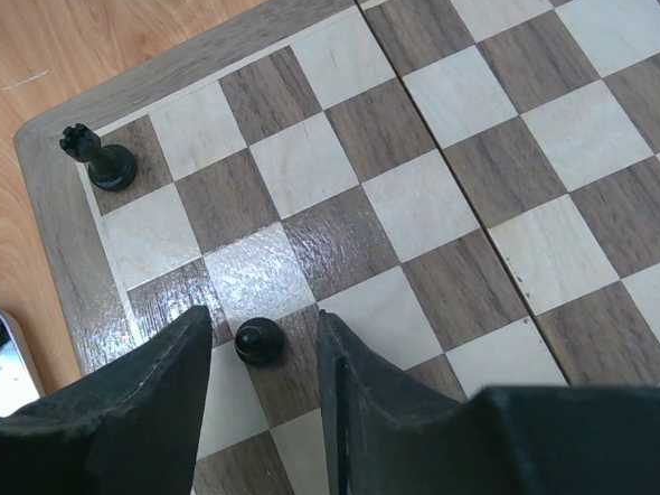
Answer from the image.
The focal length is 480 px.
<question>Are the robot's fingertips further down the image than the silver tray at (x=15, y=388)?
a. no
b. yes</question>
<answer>a</answer>
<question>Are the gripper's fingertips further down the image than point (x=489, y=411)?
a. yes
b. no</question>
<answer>b</answer>
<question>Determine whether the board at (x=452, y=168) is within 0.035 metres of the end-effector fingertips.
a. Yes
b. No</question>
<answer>b</answer>
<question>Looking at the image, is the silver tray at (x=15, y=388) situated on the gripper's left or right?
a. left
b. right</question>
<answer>a</answer>
